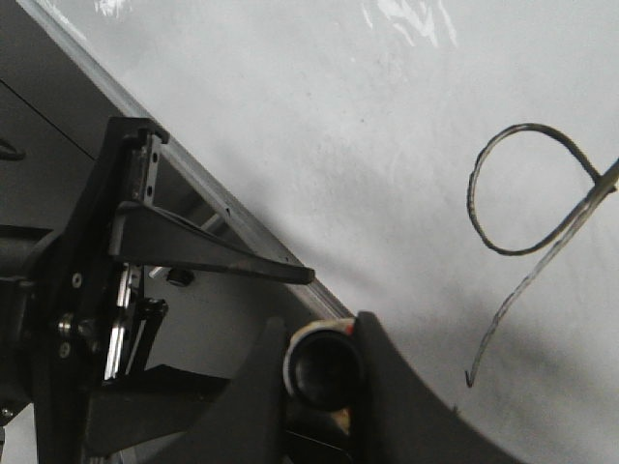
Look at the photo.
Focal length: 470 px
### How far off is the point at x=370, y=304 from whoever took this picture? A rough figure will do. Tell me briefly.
Estimated at 26 centimetres.

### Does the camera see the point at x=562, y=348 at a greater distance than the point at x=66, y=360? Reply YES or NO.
YES

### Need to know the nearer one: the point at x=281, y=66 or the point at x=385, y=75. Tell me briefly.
The point at x=385, y=75, by the look of it.

